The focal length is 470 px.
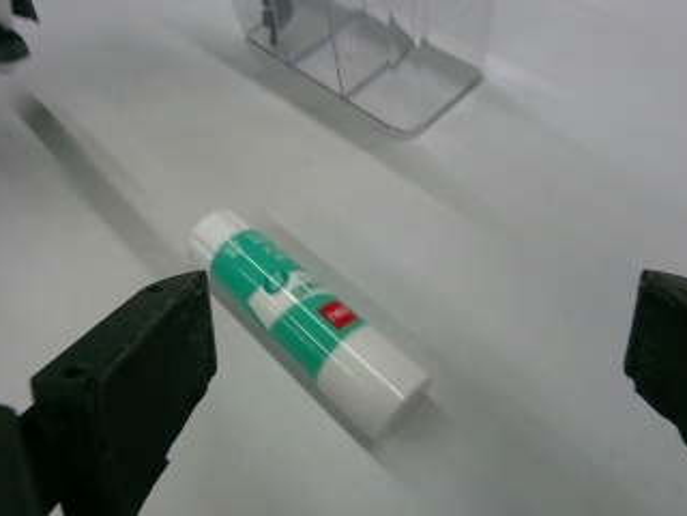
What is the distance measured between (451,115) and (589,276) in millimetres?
98

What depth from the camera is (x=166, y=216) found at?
20.7cm

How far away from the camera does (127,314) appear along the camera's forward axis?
76mm

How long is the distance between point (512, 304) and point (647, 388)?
8.1 centimetres

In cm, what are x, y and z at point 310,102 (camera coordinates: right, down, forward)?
(-1.6, -7.7, 23.2)

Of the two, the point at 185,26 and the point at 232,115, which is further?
the point at 185,26

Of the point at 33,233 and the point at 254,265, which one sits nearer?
the point at 254,265

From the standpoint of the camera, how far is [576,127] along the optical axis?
20.2 cm

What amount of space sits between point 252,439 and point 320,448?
23 millimetres

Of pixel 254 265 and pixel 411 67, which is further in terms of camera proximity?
pixel 411 67

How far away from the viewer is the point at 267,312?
15.2 centimetres

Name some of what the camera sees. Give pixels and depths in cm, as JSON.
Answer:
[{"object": "green-and-white glue stick", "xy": [310, 323], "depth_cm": 14.5}]

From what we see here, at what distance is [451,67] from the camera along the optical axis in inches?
7.91

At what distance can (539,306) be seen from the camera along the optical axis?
163 mm

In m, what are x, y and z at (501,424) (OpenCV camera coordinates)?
(0.050, 0.053, 0.145)

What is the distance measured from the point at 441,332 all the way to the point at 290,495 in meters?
0.07

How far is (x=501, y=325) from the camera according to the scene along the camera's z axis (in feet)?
0.53

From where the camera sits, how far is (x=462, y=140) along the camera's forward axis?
0.21 meters
